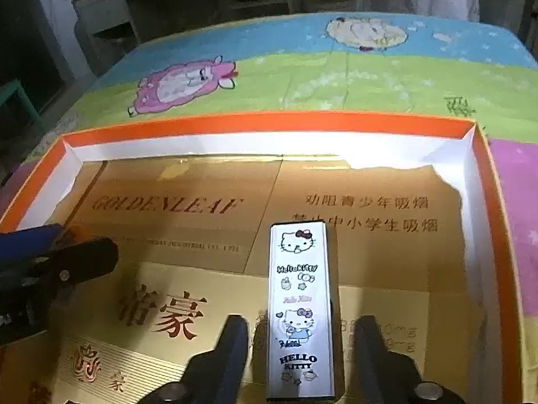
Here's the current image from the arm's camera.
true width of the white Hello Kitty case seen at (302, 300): 3 cm
